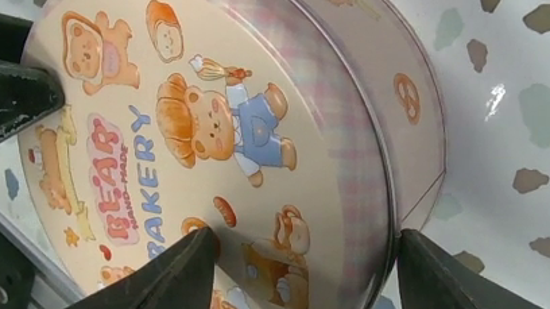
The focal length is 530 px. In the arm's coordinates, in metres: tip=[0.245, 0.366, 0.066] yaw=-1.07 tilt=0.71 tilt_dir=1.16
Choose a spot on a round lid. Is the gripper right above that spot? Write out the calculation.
Round lid: pixel (212, 115)
Going straight down, the gripper lands at: (306, 242)
Offset right in the image ≈ -0.018 m
Offset up in the image ≈ 0.037 m
Image right, in the arm's axes = (cos(yaw), sin(yaw)) = (cos(-1.07), sin(-1.07)) = (0.480, -0.877)
Image up, in the arm's axes = (-sin(yaw), cos(yaw)) = (0.877, 0.480)
Move = offset right × image right + offset up × image up = -0.018 × (0.480, -0.877) + 0.037 × (0.877, 0.480) = (0.024, 0.034) m
Goal = tip + move = (0.245, 0.366) + (0.024, 0.034) = (0.269, 0.400) m
Length of the move = √(0.024² + 0.034²) = 0.042 m
Lined up (within 0.02 m)? 0.042 ≥ 0.02, so no
